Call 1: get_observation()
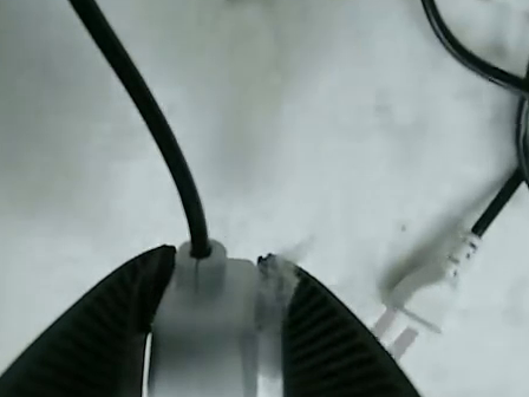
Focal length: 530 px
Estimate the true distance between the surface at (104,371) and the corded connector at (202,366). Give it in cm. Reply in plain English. Looks like 2.3 cm.
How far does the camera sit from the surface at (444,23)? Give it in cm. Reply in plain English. 16.4 cm, roughly.
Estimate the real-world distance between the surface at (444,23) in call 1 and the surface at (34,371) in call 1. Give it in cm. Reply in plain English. Around 14.5 cm.
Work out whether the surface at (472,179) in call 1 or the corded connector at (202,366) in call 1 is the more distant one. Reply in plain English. My answer is the surface at (472,179) in call 1.
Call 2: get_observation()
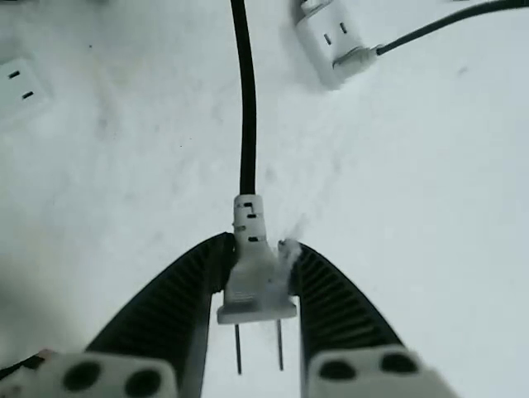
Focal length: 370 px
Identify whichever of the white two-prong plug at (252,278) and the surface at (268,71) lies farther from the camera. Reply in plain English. The surface at (268,71) is deeper.
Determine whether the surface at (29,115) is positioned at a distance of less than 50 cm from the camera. Yes.
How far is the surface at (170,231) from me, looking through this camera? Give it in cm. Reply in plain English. About 25.7 cm from the camera.
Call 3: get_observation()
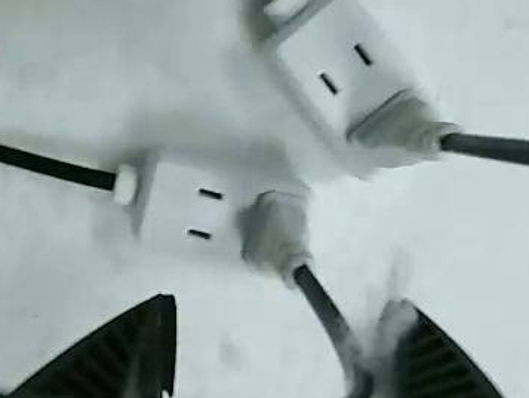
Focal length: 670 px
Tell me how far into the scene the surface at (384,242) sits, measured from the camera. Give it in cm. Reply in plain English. Estimated at 21.8 cm.
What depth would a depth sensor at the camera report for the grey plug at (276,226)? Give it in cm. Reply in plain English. It's 18.7 cm away.
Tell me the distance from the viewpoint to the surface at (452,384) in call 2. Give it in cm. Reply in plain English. Estimated at 33.3 cm.
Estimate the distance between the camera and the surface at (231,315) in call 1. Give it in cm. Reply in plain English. Estimated at 11.1 cm.
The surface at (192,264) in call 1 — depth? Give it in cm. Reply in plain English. Close to 12.1 cm.
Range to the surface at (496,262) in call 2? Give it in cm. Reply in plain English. Around 31.2 cm.
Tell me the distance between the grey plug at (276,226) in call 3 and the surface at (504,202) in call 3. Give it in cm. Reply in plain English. Close to 8.1 cm.
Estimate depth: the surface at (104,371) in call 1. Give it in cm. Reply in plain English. I'd estimate 9.1 cm.
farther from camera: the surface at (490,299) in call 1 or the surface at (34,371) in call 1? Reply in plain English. The farther one is the surface at (490,299) in call 1.
